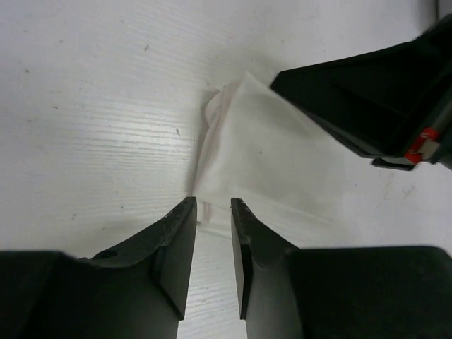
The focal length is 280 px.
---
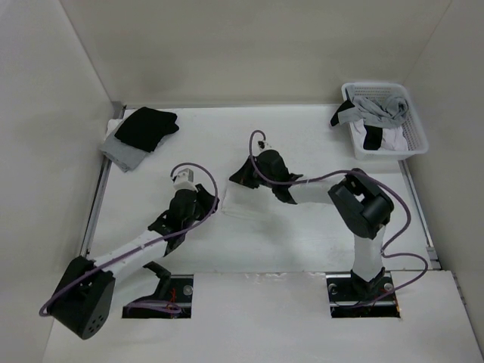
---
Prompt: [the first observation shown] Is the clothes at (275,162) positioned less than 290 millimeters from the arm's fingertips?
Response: Yes

